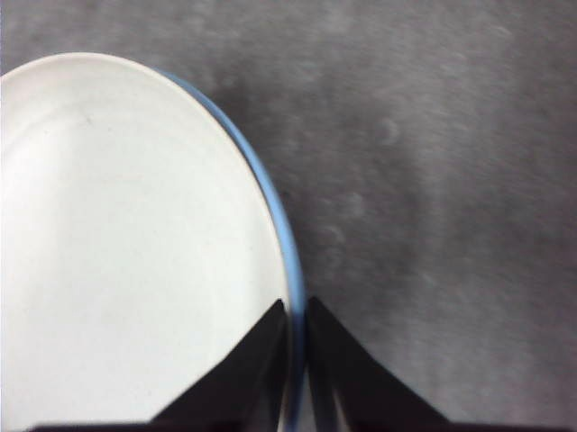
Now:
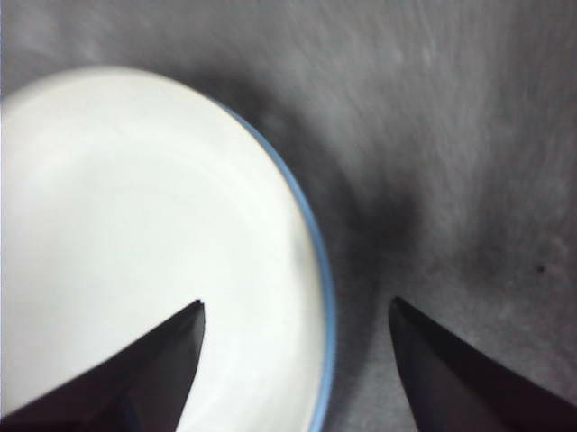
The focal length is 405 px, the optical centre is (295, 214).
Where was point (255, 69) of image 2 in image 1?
hidden
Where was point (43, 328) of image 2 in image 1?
out of view
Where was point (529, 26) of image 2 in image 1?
[281, 59]
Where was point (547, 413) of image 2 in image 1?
on the gripper
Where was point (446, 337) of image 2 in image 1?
on the gripper
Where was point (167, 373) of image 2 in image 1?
on the gripper
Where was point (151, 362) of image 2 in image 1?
on the gripper
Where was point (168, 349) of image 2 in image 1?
on the gripper
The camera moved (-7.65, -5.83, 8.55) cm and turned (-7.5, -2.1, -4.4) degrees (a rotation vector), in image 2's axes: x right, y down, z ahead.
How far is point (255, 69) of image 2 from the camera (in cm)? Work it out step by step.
In image 1: hidden, so can't triangulate
Estimated depth ≈ 19.1 cm
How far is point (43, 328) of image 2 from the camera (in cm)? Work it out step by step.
In image 1: out of view, so can't triangulate
Estimated depth ≈ 21.0 cm
